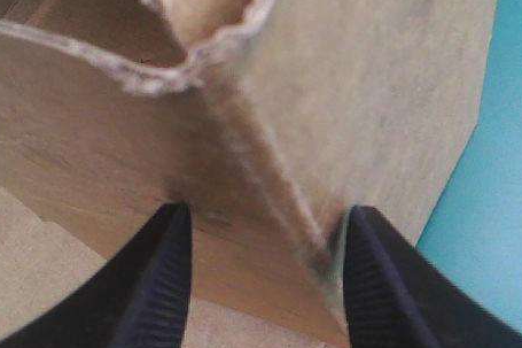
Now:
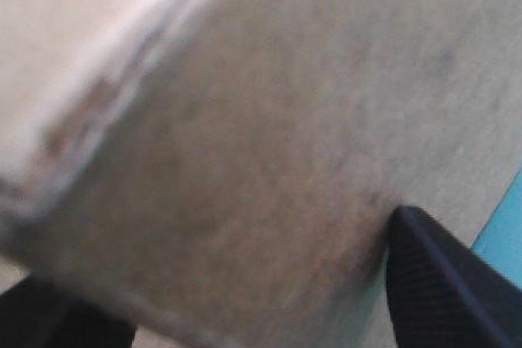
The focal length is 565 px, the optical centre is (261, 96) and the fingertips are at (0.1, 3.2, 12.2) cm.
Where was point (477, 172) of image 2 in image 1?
[448, 116]
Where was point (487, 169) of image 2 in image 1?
[454, 115]
